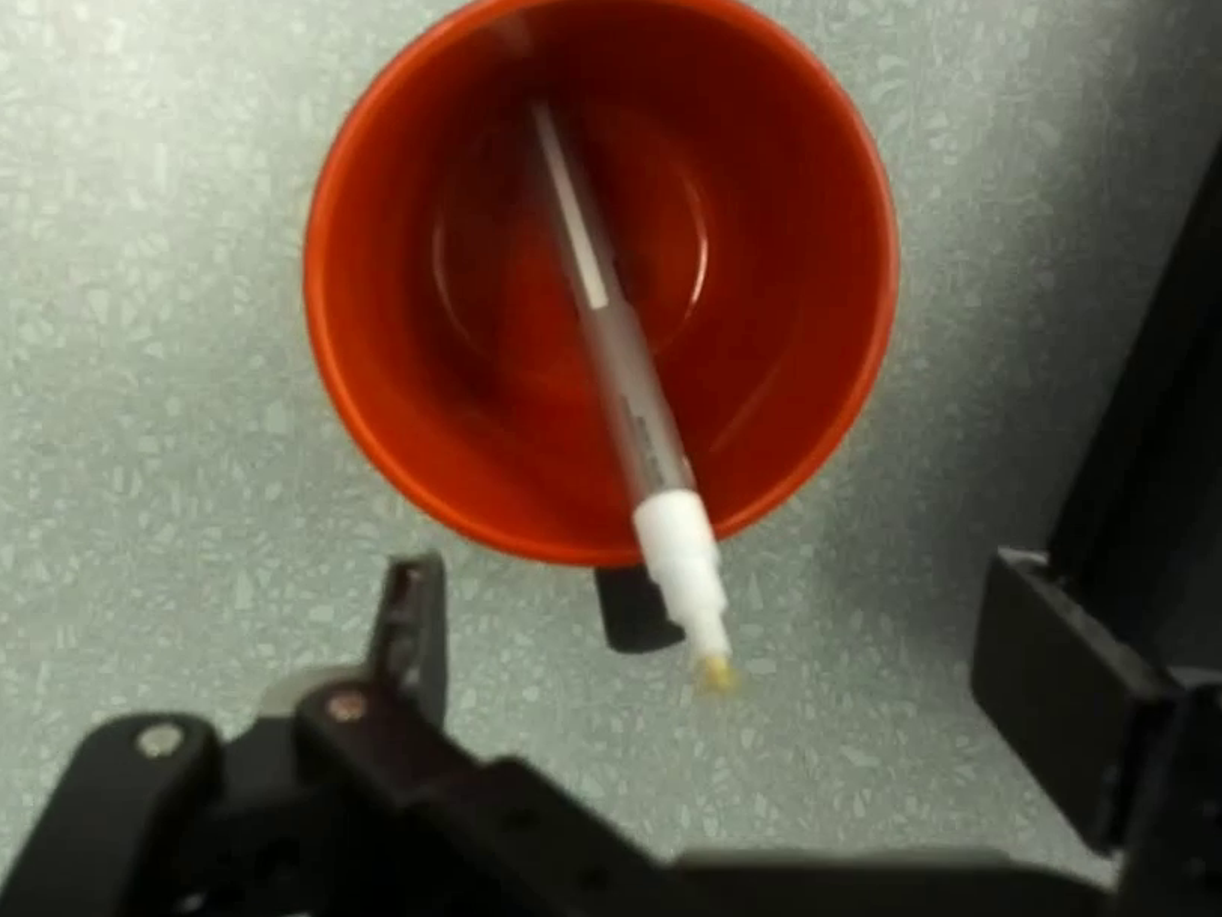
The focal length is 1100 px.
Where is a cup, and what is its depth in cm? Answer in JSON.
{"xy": [795, 253], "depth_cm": 19.2}
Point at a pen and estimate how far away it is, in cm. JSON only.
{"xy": [680, 547], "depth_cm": 16.4}
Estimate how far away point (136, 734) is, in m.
0.110
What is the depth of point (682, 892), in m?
0.083
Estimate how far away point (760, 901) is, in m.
0.091
